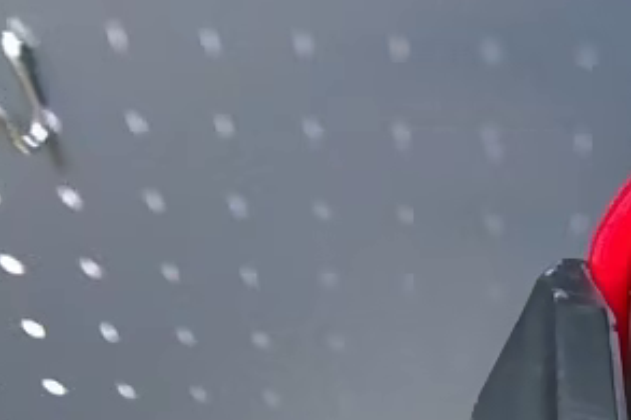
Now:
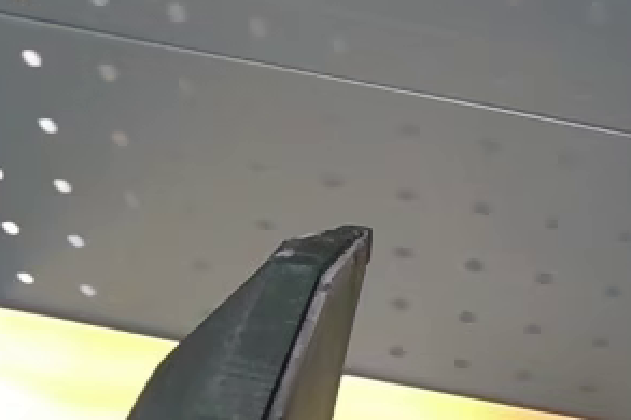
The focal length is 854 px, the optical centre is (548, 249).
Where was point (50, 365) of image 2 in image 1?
out of view
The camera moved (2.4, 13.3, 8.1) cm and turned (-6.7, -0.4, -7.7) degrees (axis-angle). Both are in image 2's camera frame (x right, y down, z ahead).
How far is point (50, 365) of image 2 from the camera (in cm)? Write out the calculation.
Match in image 1: out of view, so can't triangulate
Depth by eye ≈ 31.9 cm
